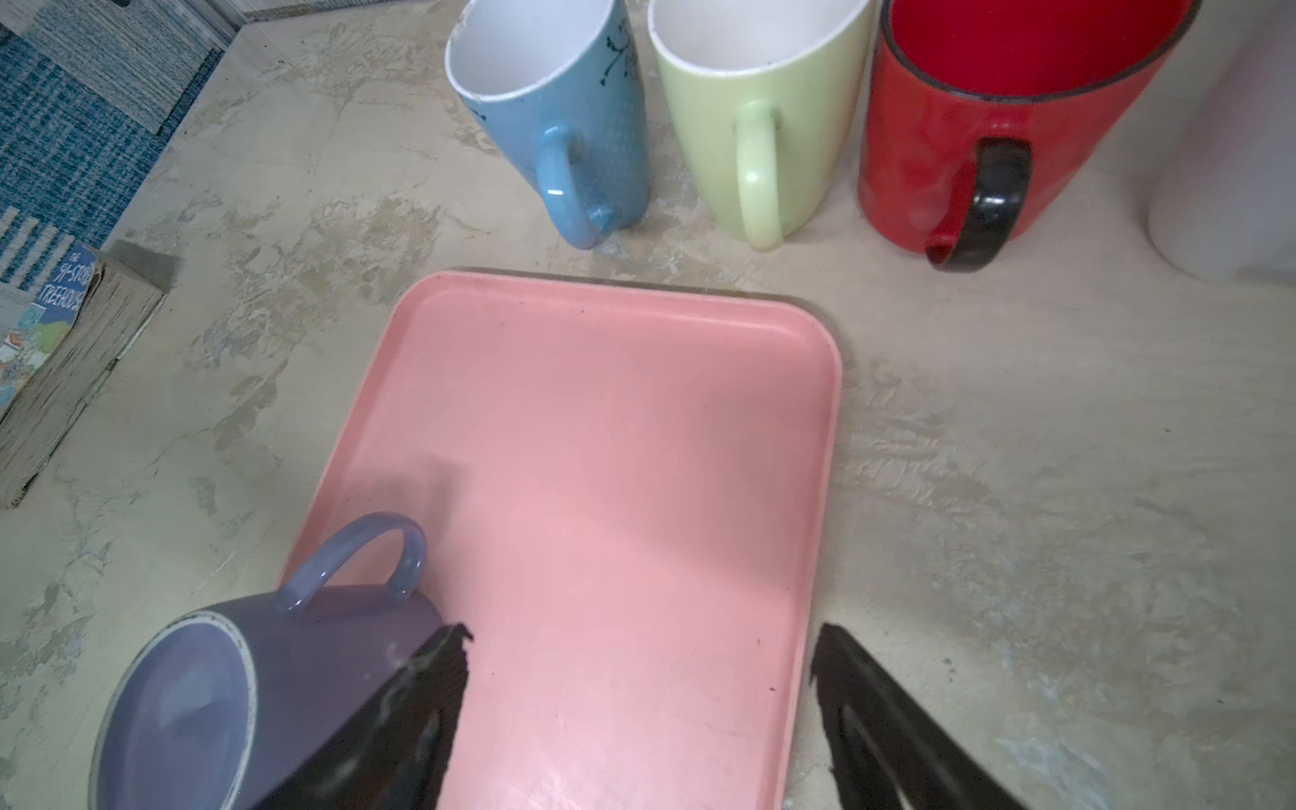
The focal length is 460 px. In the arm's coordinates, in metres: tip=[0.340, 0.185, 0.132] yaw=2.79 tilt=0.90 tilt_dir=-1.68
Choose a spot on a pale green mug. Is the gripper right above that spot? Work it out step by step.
Pale green mug: at (740, 82)
Spot straight below the gripper: (711, 630)
Offset right in the picture ≈ 0.035 m
Offset up in the picture ≈ 0.161 m
Picture right, in the arm's axes = (cos(yaw), sin(yaw)) = (cos(2.79), sin(2.79)) = (-0.939, 0.344)
Picture up, in the arm's axes = (-sin(yaw), cos(yaw)) = (-0.344, -0.939)
Move = offset right · picture right + offset up · picture up = 0.035 · (-0.939, 0.344) + 0.161 · (-0.344, -0.939) = (-0.088, -0.139) m
Target = tip + move = (0.340, 0.185) + (-0.088, -0.139) = (0.252, 0.046) m
Distance to move = √((-0.088)² + (-0.139)²) = 0.165 m
Lined up (within 0.02 m)? 0.165 ≥ 0.02, so no
